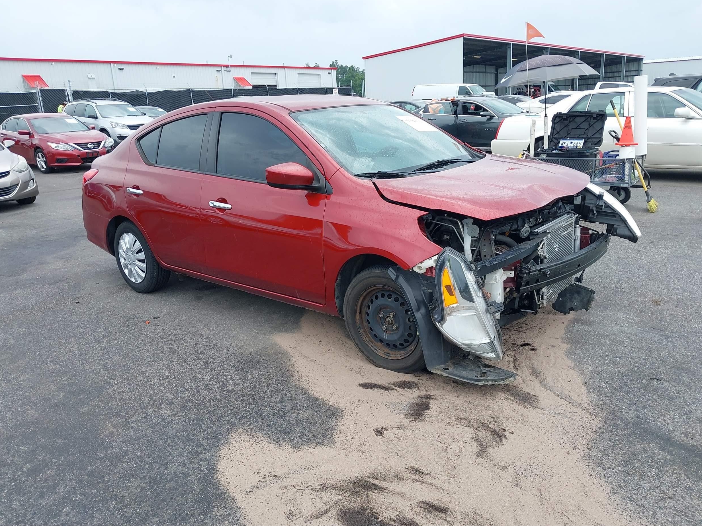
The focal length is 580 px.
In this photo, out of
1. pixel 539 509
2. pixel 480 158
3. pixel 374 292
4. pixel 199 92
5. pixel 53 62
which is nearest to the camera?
pixel 539 509

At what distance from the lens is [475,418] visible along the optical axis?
10.7ft

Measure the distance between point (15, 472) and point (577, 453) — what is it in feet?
9.41

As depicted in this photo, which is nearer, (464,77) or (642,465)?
(642,465)

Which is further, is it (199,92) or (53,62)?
(53,62)

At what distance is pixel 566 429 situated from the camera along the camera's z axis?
3.11 meters

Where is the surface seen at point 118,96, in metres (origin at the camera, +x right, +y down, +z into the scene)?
(-12.07, -8.67, 30.46)

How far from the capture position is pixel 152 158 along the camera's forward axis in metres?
5.27

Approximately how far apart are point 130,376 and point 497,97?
15317mm

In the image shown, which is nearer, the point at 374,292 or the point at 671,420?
the point at 671,420

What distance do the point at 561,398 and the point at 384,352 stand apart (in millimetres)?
1126

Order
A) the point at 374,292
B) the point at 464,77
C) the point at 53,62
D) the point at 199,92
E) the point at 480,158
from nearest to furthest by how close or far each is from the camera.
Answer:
the point at 374,292
the point at 480,158
the point at 199,92
the point at 53,62
the point at 464,77

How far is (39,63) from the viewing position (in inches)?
1439

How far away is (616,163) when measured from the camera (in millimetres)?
8152

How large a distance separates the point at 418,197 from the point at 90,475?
7.69ft

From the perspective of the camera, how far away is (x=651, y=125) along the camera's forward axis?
9972mm

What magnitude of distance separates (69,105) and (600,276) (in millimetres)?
20262

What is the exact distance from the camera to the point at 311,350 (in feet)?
14.1

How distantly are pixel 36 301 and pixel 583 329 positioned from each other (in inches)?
198

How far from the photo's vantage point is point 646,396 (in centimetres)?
339

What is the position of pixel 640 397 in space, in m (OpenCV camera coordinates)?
(1.69, 0.79, 3.39)

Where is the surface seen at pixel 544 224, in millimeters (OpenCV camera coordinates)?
(1322, -265, 3985)

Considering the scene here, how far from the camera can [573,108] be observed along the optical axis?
35.0 feet
